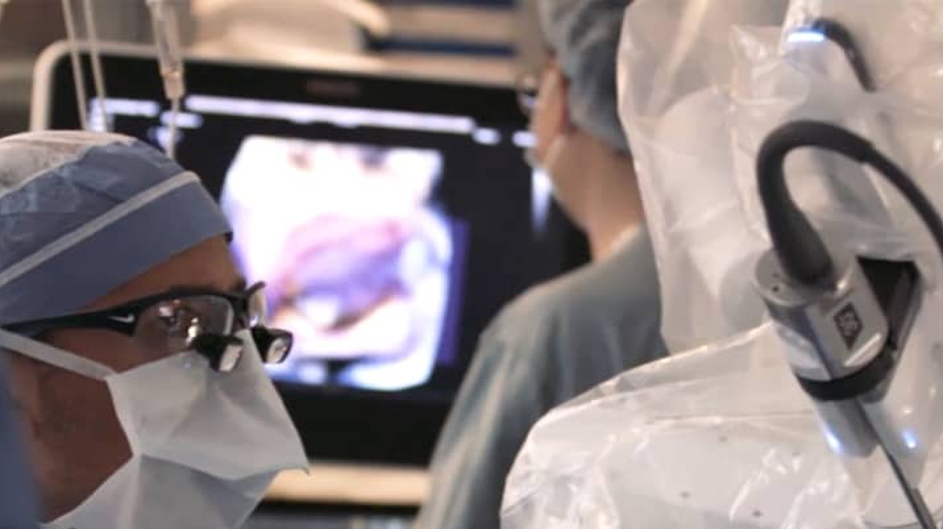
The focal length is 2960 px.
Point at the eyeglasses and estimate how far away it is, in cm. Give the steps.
Position in the image: (183, 325)
Edges: (11, 325), (291, 336)
Size in pixels = sqrt((291 - 11)**2 + (336 - 325)**2) = 280 px
Physical size ~ 18.1 cm
Depth = focal length * physical size / size in pixels = 2960 * 18.1 / 280 = 191.3 cm
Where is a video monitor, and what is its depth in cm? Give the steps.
Position in the image: (353, 225)
Edges: (115, 53), (476, 337)
Size in pixels = sqrt((476 - 115)**2 + (337 - 53)**2) = 459 px
Physical size ~ 50.3 cm
Depth = focal length * physical size / size in pixels = 2960 * 50.3 / 459 = 324.4 cm
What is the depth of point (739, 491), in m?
1.848
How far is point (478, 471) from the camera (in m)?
2.529
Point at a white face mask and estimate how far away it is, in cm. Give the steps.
Position in the image: (178, 452)
Edges: (42, 527), (299, 445)
Size in pixels = sqrt((299 - 42)**2 + (527 - 445)**2) = 270 px
Physical size ~ 17.2 cm
Depth = focal length * physical size / size in pixels = 2960 * 17.2 / 270 = 188.6 cm
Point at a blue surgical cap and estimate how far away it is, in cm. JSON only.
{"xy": [70, 217], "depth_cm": 185.0}
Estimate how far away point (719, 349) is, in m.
1.869
